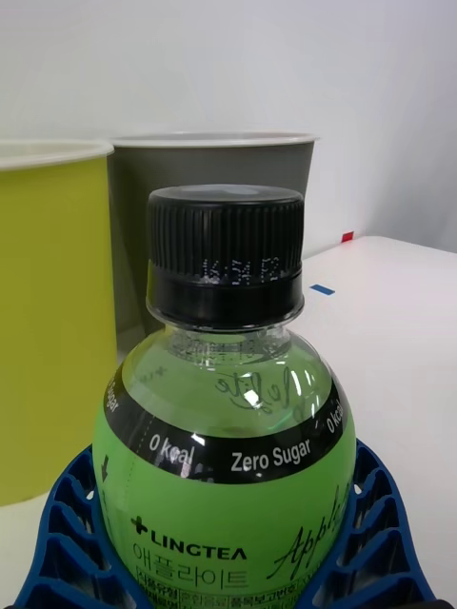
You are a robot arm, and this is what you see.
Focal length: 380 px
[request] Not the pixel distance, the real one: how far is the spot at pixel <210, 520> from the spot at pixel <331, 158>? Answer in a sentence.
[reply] The vector from the spot at pixel <210, 520> to the spot at pixel <331, 158> has a length of 679 mm.
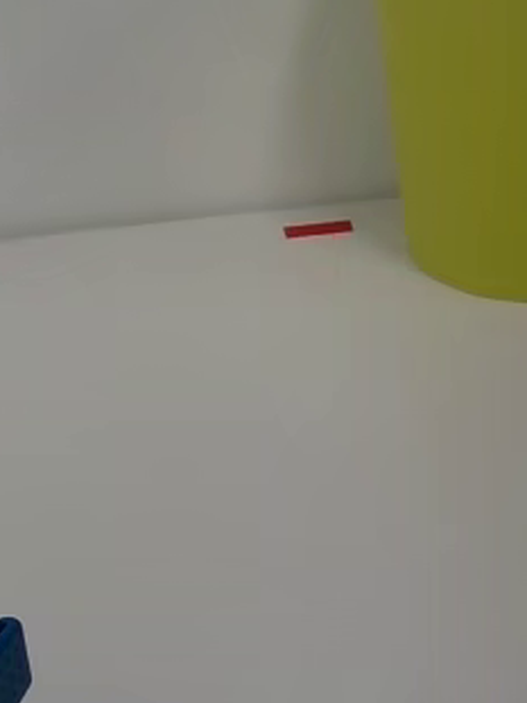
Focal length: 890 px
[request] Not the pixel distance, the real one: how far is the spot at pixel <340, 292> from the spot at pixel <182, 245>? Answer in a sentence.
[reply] The vector from the spot at pixel <340, 292> to the spot at pixel <182, 245> has a length of 132 mm.
